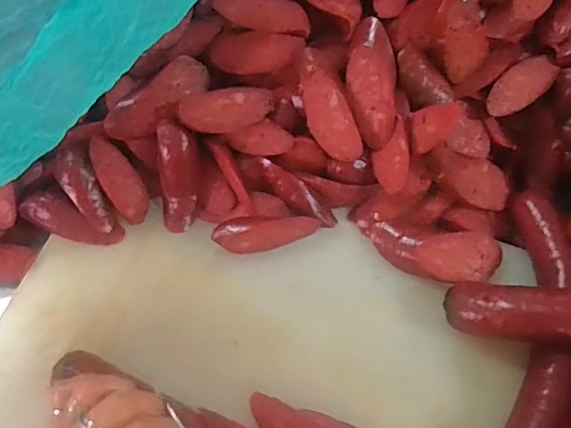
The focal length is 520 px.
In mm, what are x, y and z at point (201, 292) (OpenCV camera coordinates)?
(-64, 60, 398)

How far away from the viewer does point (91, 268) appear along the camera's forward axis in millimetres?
406

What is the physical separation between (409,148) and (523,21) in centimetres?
14.7

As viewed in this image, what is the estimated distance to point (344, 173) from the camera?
0.41 m

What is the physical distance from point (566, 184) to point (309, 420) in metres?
0.32

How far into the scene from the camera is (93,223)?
1.357ft

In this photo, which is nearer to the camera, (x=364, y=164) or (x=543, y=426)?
(x=543, y=426)

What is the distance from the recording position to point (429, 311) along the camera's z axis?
40.6 centimetres

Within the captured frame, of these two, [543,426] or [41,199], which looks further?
[41,199]

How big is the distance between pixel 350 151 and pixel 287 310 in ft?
0.43

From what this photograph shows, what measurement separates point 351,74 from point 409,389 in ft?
0.79

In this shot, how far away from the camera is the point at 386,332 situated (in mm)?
397

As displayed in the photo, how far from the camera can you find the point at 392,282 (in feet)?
1.35

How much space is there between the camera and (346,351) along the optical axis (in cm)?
39.0

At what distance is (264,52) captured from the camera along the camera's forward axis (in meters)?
0.41

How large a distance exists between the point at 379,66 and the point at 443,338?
0.21 metres

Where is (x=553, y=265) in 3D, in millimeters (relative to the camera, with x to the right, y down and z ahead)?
(210, 40, 405)

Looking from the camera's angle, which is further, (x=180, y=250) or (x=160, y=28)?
(x=180, y=250)

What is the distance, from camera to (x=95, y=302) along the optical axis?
39.4 cm

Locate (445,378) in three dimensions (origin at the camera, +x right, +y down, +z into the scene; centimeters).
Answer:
(11.9, 12.3, 38.5)

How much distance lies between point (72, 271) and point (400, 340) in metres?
0.26
